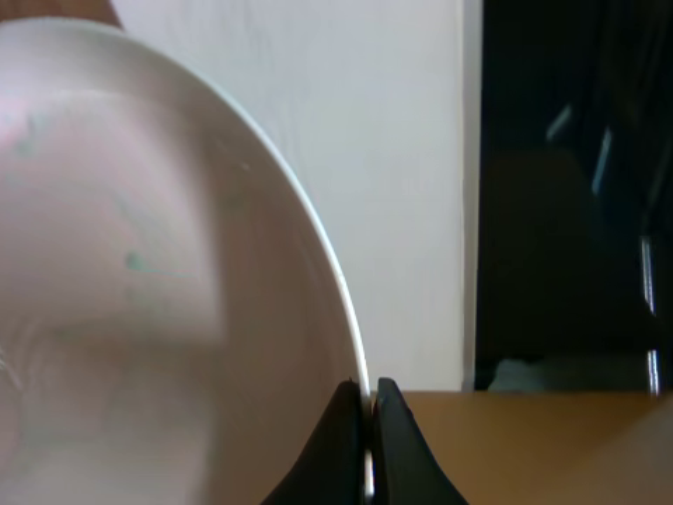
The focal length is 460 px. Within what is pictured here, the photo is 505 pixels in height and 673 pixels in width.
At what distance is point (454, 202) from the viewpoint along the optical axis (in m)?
0.58

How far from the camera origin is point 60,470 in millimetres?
141

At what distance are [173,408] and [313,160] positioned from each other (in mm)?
454

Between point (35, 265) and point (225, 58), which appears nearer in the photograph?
point (35, 265)

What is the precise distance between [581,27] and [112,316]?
520 millimetres

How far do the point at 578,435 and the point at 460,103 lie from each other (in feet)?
2.10

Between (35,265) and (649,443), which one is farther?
(649,443)

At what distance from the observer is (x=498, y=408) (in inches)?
33.41

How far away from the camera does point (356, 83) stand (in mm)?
491

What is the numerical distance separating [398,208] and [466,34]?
226 millimetres

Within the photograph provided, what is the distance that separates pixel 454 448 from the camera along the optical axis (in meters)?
0.80

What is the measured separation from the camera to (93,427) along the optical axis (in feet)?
0.47

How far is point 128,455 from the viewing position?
0.14 meters

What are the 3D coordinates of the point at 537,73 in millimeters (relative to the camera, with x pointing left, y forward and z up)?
(-224, 491, 199)

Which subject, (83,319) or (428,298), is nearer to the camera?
(83,319)

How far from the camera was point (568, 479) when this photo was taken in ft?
2.38

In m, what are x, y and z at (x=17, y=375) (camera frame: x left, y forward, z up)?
(0.098, 0.144, -0.038)

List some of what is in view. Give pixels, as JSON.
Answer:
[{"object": "held plate", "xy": [126, 281]}]
